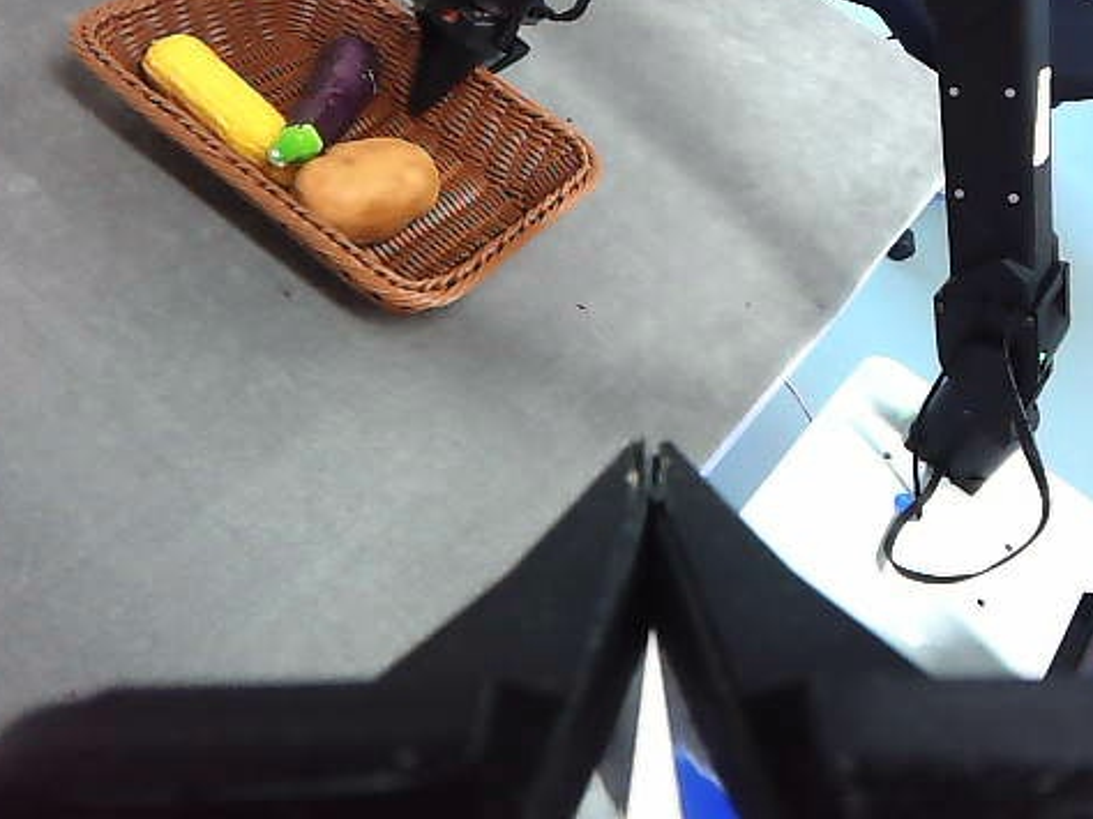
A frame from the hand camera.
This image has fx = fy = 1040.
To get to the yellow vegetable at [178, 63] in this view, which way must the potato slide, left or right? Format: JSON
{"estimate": "left"}
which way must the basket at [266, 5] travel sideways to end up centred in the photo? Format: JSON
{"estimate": "right"}
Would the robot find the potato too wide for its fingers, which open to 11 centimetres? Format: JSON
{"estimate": false}
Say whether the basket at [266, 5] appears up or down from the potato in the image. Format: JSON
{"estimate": "up"}
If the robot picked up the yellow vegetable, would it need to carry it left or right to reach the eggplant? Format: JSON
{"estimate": "right"}
